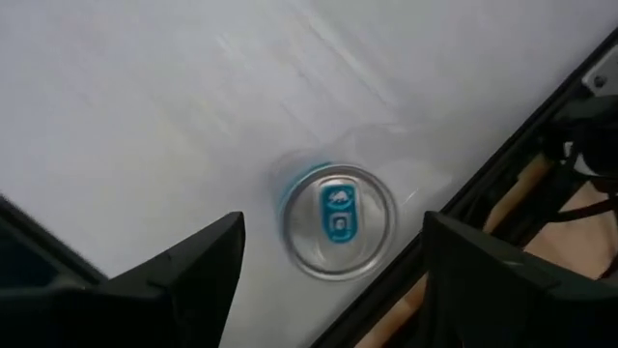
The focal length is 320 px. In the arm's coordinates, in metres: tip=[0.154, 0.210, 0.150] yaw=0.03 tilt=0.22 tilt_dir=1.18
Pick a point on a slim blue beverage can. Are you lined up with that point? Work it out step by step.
Slim blue beverage can: pixel (337, 222)
Going straight down, the gripper lands at: (327, 205)
Error right in the picture ≈ 0.005 m
Error up in the picture ≈ -0.008 m
Picture right, in the arm's axes = (cos(yaw), sin(yaw)) = (cos(0.03), sin(0.03)) = (1.000, 0.030)
Picture up, in the arm's axes = (-sin(yaw), cos(yaw)) = (-0.030, 1.000)
Move = error right × picture right + error up × picture up = 0.005 × (1.000, 0.030) + (-0.008) × (-0.030, 1.000) = (0.005, -0.008) m
Target = tip + move = (0.154, 0.210) + (0.005, -0.008) = (0.159, 0.202) m
Distance to move = √(0.005² + (-0.008)²) = 0.009 m
Lined up (within 0.02 m)? 0.009 < 0.02, so yes
